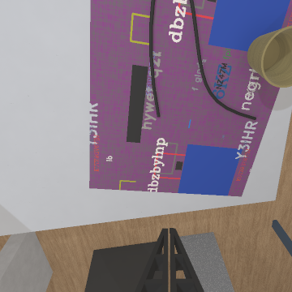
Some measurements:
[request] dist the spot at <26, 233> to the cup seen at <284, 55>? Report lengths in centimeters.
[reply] 174
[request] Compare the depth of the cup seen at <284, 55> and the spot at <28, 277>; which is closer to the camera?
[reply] cup seen at <284, 55>
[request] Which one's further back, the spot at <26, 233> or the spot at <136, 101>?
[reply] spot at <26, 233>
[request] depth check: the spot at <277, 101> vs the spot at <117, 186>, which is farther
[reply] spot at <117, 186>
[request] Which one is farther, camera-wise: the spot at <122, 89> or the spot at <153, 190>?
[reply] spot at <153, 190>
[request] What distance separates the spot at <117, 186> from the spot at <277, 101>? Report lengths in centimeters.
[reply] 37
